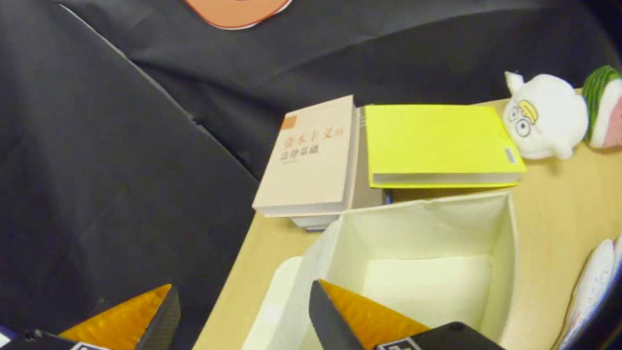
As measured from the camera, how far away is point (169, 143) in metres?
0.696

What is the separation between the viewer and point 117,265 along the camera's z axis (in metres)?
0.584

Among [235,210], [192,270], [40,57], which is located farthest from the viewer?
[235,210]

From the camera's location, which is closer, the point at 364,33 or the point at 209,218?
the point at 364,33

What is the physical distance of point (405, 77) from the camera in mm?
586

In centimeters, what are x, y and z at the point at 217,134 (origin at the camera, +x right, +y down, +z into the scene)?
(-29.3, -15.0, 81.1)

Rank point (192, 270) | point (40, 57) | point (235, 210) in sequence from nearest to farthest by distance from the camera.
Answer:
point (40, 57), point (192, 270), point (235, 210)

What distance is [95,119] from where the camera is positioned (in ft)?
1.735

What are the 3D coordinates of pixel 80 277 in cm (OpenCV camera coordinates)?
(-61.8, 34.3, 49.4)

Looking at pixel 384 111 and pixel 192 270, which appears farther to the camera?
pixel 192 270

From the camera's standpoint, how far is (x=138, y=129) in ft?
2.047

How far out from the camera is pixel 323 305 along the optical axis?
0.421 feet

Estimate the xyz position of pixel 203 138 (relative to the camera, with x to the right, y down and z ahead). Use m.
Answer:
(-0.325, -0.131, 0.778)

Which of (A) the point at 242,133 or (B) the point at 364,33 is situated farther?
(A) the point at 242,133

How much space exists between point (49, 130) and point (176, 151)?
1.269 feet

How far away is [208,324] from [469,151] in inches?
24.31

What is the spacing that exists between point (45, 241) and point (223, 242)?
1.903ft

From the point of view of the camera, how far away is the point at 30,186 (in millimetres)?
402

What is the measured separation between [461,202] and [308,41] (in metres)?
0.512

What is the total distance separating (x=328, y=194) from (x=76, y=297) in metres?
0.774

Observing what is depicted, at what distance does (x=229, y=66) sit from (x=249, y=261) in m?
0.555

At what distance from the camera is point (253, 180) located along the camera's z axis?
36.73 inches

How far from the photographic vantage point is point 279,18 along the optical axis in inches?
20.06
